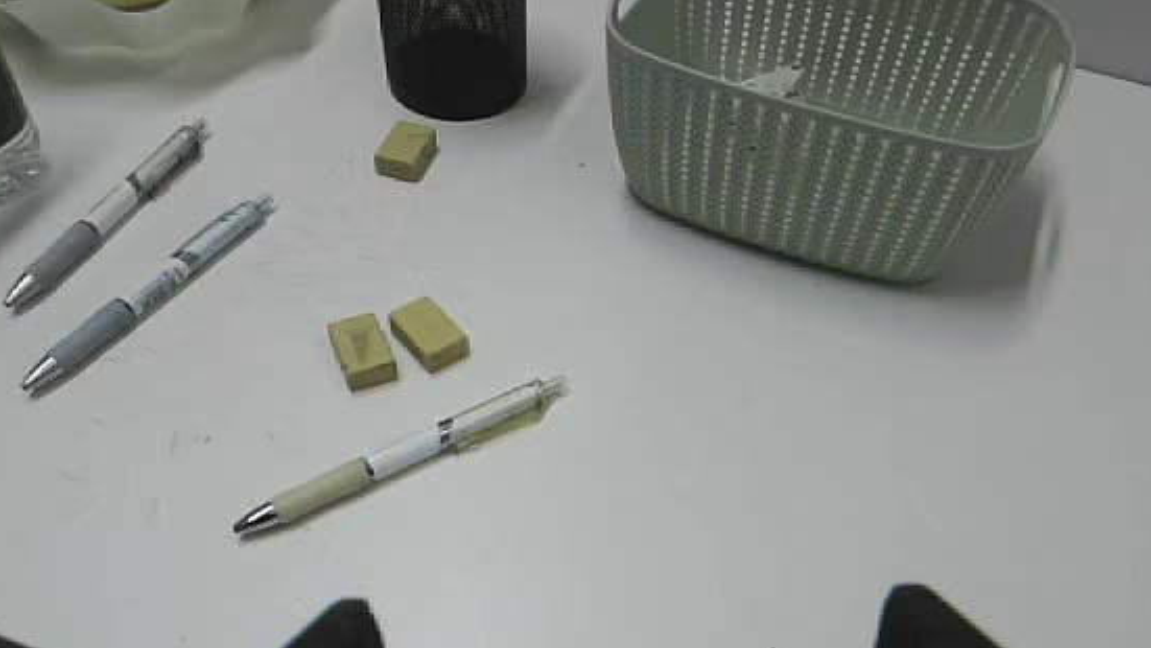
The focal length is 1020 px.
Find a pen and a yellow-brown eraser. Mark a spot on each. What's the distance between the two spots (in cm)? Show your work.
Pen: at (523, 404), depth ≈ 43.8 cm
Yellow-brown eraser: at (420, 325), depth ≈ 45.3 cm
Difference in the image plane ≈ 5.9 cm
Depth difference = 45.3 - 43.8 = 1.5 cm
Distance = √(difference in the image plane² + depth difference²) = √(5.9² + 1.5²) = 6.1 cm
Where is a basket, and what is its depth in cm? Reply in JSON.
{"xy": [847, 132], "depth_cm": 43.8}
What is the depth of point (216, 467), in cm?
41.1
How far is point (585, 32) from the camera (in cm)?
62.9
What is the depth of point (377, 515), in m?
0.403
